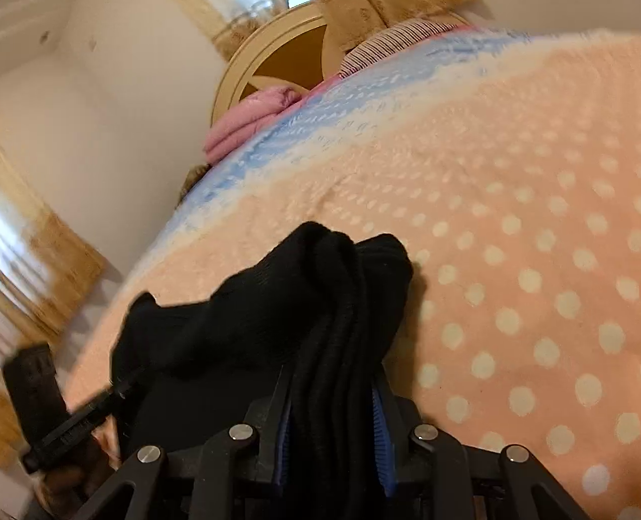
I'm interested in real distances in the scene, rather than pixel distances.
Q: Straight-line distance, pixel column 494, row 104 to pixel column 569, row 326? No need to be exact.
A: 9in
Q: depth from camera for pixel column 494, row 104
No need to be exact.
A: 9in
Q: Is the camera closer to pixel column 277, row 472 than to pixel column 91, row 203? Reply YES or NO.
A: YES
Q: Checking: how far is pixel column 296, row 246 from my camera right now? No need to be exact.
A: 5in
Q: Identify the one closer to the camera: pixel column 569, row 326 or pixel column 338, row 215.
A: pixel column 569, row 326
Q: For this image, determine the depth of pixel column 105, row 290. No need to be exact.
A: 62in
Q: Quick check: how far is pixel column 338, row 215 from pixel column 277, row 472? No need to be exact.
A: 8in
